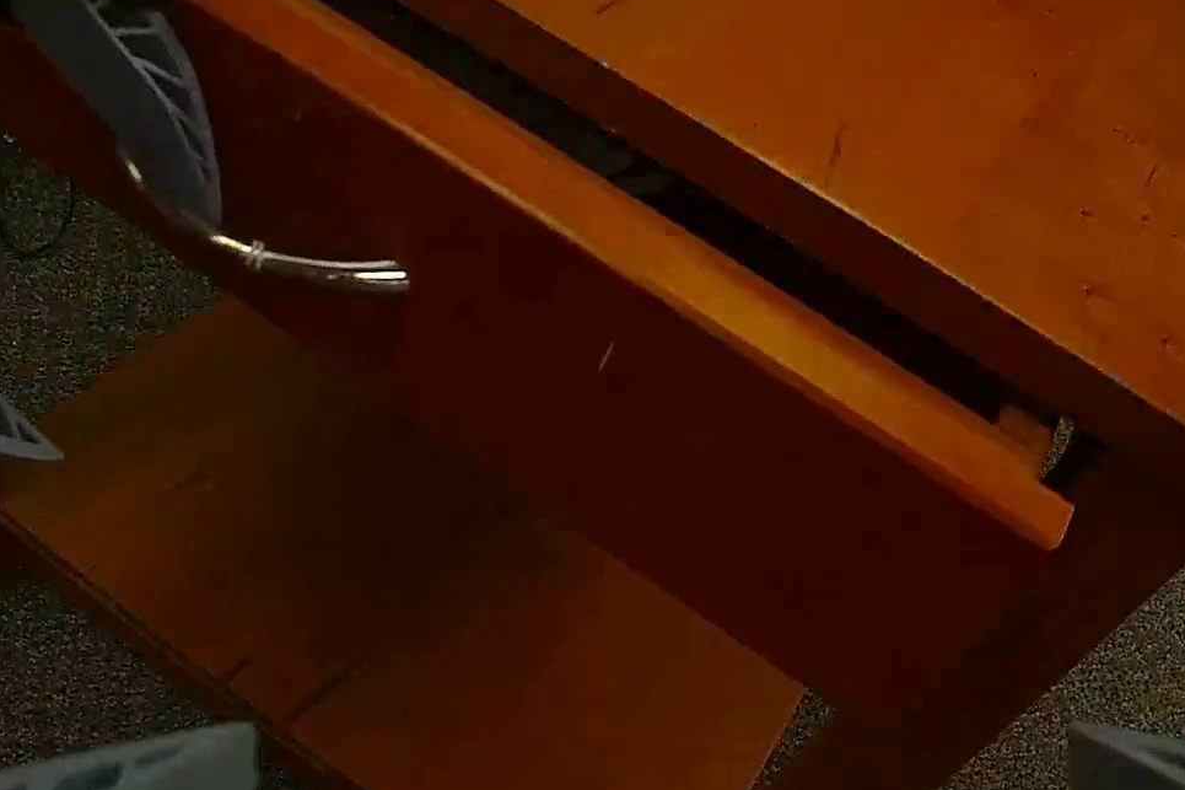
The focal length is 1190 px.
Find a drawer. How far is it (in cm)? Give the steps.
Position in the image: (811, 495)
Edge pixels: (215, 122), (998, 616)
Size in pixels = sqrt((998 - 215)**2 + (616 - 122)**2) = 926 px
Actual size ~ 25.6 cm
Depth = focal length * actual size / size in pixels = 1190 * 25.6 / 926 = 32.9 cm
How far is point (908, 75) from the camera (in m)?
0.36
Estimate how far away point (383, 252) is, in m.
0.33
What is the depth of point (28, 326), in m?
0.93
